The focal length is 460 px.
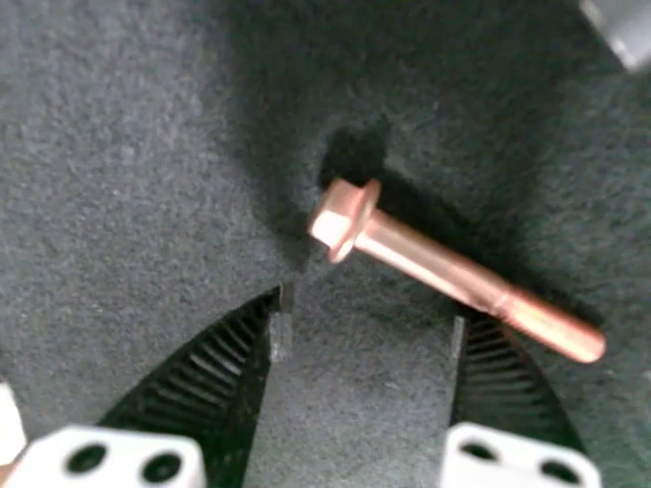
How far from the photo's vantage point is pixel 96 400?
19.5cm

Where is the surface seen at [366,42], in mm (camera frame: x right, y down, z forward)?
(10, -37, 87)

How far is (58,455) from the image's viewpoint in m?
0.07

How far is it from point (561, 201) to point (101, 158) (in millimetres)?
111

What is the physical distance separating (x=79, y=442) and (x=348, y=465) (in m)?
0.12

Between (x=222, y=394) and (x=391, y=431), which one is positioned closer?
(x=222, y=394)

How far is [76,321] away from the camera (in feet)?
0.55

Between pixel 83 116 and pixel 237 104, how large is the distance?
0.04 m

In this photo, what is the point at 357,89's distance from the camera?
93 mm

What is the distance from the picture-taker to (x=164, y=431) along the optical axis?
0.265 ft

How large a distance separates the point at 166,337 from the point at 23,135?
7.4 centimetres

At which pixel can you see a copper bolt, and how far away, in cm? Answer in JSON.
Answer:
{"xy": [448, 268], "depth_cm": 10.2}

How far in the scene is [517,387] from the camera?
0.291ft

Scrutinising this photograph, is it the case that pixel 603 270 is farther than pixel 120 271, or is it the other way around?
pixel 120 271

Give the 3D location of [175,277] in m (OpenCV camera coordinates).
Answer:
(-0.042, 0.012, 0.139)

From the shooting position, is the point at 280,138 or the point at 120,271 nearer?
the point at 280,138

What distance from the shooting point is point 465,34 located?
82 mm

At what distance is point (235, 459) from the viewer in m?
0.09
